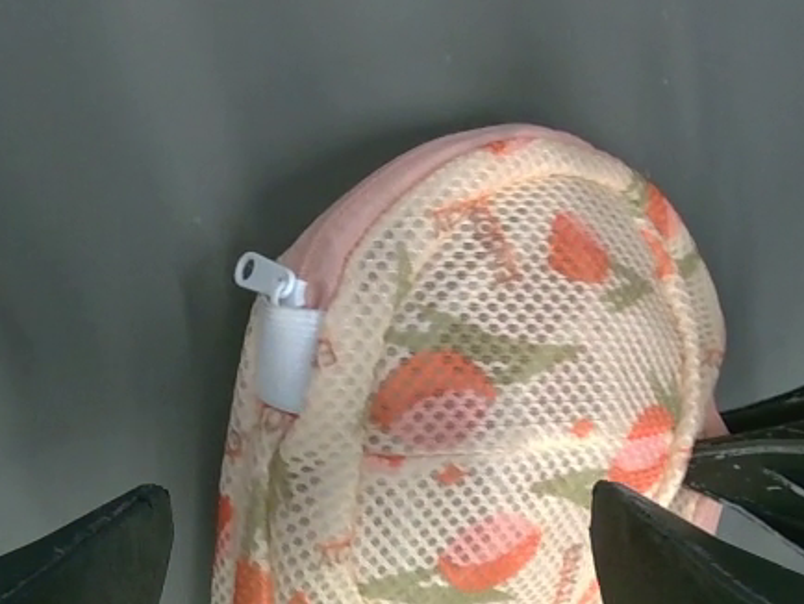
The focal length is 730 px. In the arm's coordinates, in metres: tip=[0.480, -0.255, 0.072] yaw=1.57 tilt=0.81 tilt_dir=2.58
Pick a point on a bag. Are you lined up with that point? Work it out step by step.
Bag: at (488, 338)
Going straight down, the gripper lands at: (336, 476)
Gap right in the image ≈ 0.039 m
Gap up in the image ≈ 0.030 m
Image right, in the arm's axes = (cos(yaw), sin(yaw)) = (cos(1.57), sin(1.57)) = (0.001, 1.000)
Image up, in the arm's axes = (-sin(yaw), cos(yaw)) = (-1.000, 0.001)
Move = gap right * image right + gap up * image up = 0.039 * (0.001, 1.000) + 0.030 * (-1.000, 0.001) = (-0.030, 0.039) m
Goal = tip + move = (0.480, -0.255) + (-0.030, 0.039) = (0.450, -0.216) m
Length of the move = sqrt((-0.030)^2 + 0.039^2) = 0.049 m
Lined up (within 0.02 m)? 0.049 >= 0.02, so no
